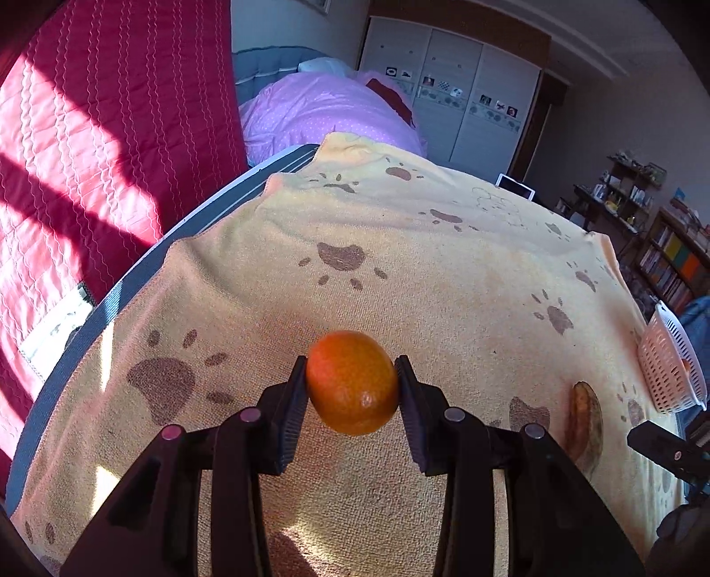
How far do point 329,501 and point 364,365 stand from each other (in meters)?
0.07

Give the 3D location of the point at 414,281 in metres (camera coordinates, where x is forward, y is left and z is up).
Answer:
(0.226, -0.052, 0.010)

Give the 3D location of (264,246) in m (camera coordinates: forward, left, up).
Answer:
(0.225, 0.076, 0.040)

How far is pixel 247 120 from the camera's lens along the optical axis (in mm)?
1013

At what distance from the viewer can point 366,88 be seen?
116.4 cm

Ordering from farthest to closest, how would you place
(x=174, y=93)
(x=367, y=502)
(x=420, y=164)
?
(x=174, y=93) → (x=420, y=164) → (x=367, y=502)

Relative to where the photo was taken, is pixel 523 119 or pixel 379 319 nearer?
pixel 379 319

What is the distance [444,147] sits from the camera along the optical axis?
3199mm

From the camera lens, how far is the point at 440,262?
0.815 ft

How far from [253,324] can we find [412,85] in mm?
3899

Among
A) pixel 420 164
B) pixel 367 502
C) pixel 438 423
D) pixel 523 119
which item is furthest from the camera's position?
pixel 523 119

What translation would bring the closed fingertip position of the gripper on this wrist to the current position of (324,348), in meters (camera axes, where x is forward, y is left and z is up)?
(-0.024, 0.011, 0.013)

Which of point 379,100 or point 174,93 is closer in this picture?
point 174,93

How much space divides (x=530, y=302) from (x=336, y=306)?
200 mm

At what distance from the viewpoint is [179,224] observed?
0.24 meters

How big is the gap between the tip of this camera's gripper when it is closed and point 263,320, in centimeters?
7.2

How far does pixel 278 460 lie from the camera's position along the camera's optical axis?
6.4 cm

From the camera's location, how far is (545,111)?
3.39 meters

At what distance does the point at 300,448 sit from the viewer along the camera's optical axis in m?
0.12

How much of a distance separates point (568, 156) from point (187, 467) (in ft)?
15.99

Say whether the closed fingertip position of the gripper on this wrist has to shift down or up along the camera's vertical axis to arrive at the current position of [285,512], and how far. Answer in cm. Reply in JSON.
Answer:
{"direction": "down", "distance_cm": 6.4}

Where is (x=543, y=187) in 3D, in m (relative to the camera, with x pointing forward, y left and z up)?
(3.574, -3.255, 1.798)

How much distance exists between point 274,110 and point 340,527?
139.0 centimetres

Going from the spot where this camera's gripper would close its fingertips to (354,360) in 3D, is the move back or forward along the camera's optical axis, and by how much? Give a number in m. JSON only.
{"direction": "back", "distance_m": 0.030}

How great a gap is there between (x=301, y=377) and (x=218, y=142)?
0.97 meters

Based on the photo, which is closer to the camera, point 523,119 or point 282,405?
point 282,405

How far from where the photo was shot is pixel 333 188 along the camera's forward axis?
31.0 centimetres
